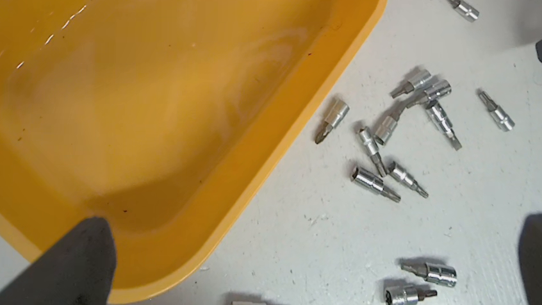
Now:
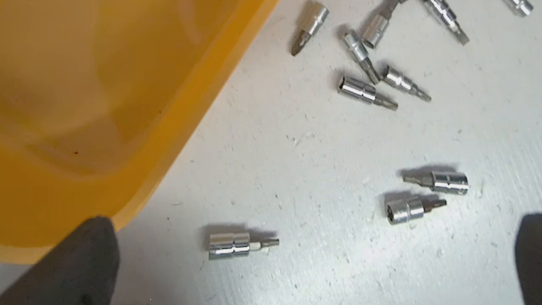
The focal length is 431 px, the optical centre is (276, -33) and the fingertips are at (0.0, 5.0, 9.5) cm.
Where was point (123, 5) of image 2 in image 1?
[181, 84]
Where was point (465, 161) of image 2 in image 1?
[453, 256]
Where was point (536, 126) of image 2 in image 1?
[515, 230]
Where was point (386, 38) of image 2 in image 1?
[394, 137]
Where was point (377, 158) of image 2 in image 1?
[380, 245]
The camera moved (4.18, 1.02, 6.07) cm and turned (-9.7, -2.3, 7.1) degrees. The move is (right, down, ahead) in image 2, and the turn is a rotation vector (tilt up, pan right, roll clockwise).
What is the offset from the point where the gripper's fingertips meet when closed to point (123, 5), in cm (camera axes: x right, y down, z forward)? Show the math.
In image 1: (181, 84)
Lens distortion: small
Corrected for the turn = (181, 84) rotated by (9.7, 2.3, -7.1) degrees = (212, 17)
Shift in x = 212 − 123 = 89 px
Pixels from centre = 212 − 276 = -64 px
Depth = (focal length × move right − pixels from centre × move ahead) ÷ shift = (431 × 4.18 − (-64) × 6.07) ÷ 89 = (1801.58 − (-388.48)) ÷ 89 = 2190.06 ÷ 89 = 24.6 cm
Right of the camera ≈ -8.8 cm
Down from the camera ≈ 2.0 cm
Offset = (right, down, depth) − fingertips = (-8.8, 2.0, 24.6) − (0.0, 5.0, 9.5) = (-8.8, -3.0, 15.1) cm
Would the fingertips close on that exact spot? no
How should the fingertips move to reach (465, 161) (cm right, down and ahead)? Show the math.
In image 1: (453, 256)
Lens distortion: small
Corrected for the turn = (453, 256) rotated by (9.7, 2.3, -7.1) degrees = (485, 142)
Shift in x = 485 − 465 = 20 px
Pixels from centre = 485 − 276 = 209 px
Depth = (focal length × move right − pixels from centre × move ahead) ÷ shift = (431 × 4.18 − 209 × 6.07) ÷ 20 = (1801.58 − 1268.63) ÷ 20 = 532.95 ÷ 20 = 26.6 cm
Right of the camera ≈ 11.5 cm
Down from the camera ≈ 11.1 cm
Offset = (right, down, depth) − fingertips = (11.5, 11.1, 26.6) − (0.0, 5.0, 9.5) = (11.5, 6.1, 17.1) cm
Would the fingertips close on that exact spot? no
